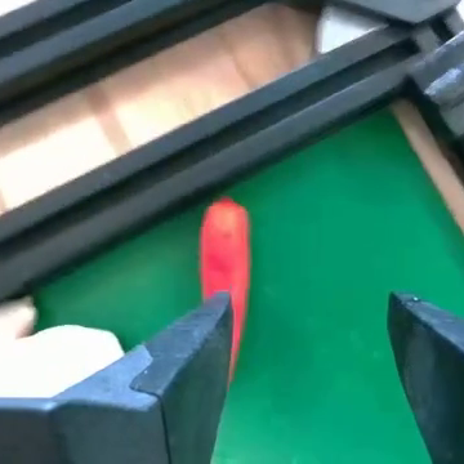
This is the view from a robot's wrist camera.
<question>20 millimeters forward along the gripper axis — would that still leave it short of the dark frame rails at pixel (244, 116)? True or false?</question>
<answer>true</answer>
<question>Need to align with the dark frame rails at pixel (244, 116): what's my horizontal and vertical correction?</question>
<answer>19 millimeters left, 46 millimeters up</answer>
